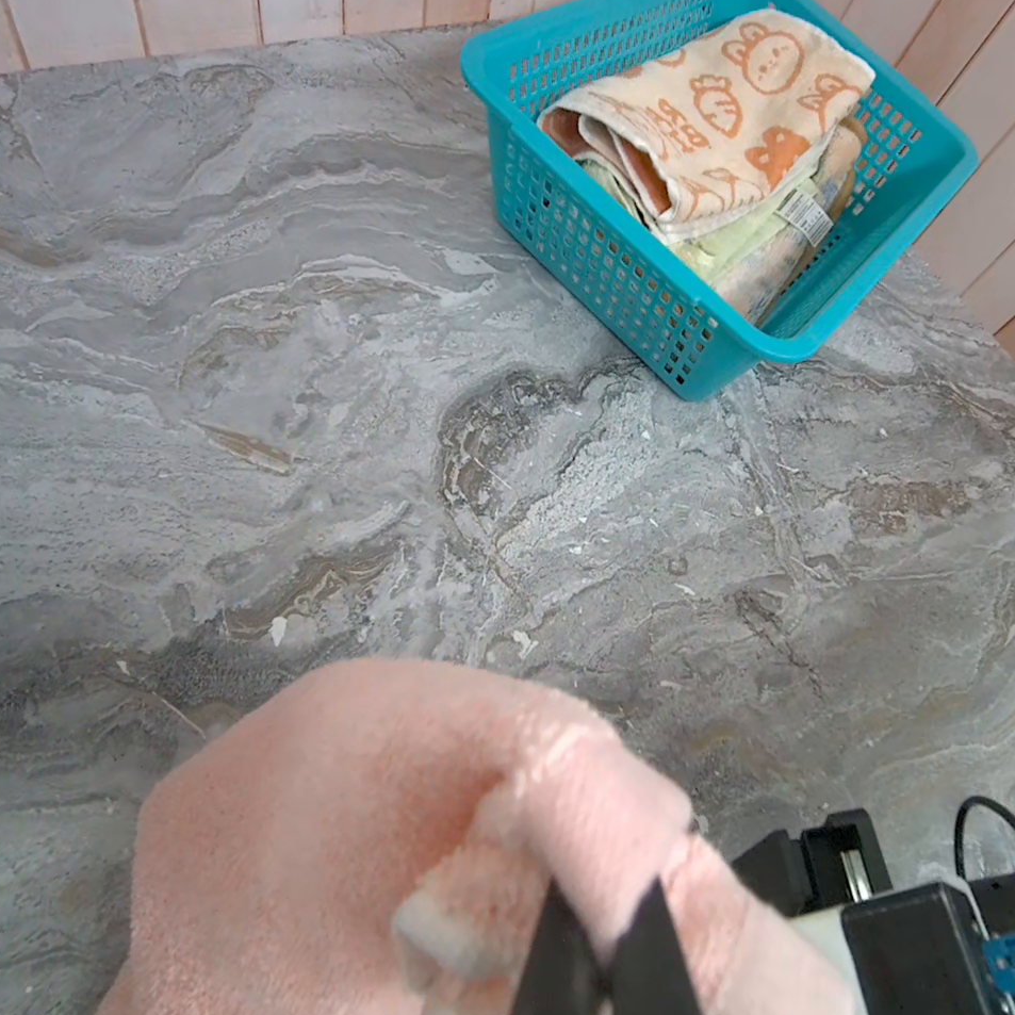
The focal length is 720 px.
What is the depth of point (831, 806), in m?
0.387
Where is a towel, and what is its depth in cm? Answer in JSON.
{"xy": [711, 125], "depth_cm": 54.9}
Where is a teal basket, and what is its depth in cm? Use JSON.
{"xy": [534, 59], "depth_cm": 45.4}
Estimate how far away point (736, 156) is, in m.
0.541
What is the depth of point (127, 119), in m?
0.441
